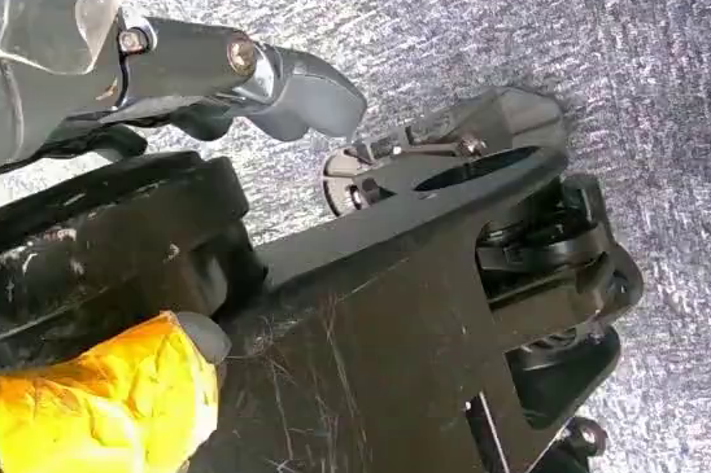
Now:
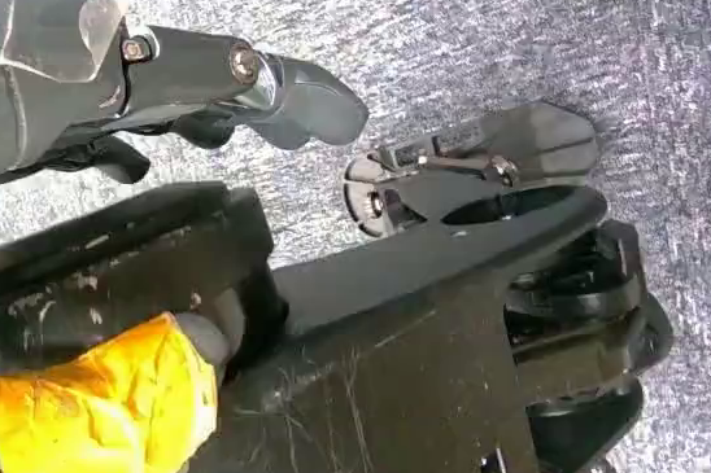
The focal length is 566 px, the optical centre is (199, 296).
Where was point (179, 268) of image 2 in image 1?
[155, 220]
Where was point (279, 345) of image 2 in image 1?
[259, 296]
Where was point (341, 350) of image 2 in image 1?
[319, 296]
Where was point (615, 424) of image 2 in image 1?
[594, 371]
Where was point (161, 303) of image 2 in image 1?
[140, 253]
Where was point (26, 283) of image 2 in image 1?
[8, 240]
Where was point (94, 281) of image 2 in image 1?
[73, 233]
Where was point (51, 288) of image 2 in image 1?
[32, 241]
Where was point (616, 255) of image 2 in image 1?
[581, 204]
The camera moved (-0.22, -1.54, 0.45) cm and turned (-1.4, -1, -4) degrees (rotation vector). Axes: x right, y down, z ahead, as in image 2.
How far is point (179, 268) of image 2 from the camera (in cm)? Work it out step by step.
Match in image 1: (155, 220)
Lens distortion: small
Without the rotation = (155, 220) rotated by (1.4, 1, 4) degrees = (171, 203)
Parallax in y = 203 − 268 = -65 px
Pixels from centre = 203 − 296 = -93 px
Depth = (focal length × move down − pixels from centre × move ahead) ÷ parallax = (566 × (-1.54) − (-93) × 0.45) ÷ (-65) = (-871.64 − (-41.85)) ÷ (-65) = -829.79 ÷ (-65) = 12.8 cm
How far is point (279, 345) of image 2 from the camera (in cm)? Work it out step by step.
Match in image 1: (259, 296)
Lens distortion: small
Without the rotation = (259, 296) rotated by (1.4, 1, 4) degrees = (269, 287)
Parallax in y = 287 − 345 = -58 px
Pixels from centre = 287 − 296 = -9 px
Depth = (focal length × move down − pixels from centre × move ahead) ÷ parallax = (566 × (-1.54) − (-9) × 0.45) ÷ (-58) = (-871.64 − (-4.05)) ÷ (-58) = -867.59 ÷ (-58) = 15.0 cm
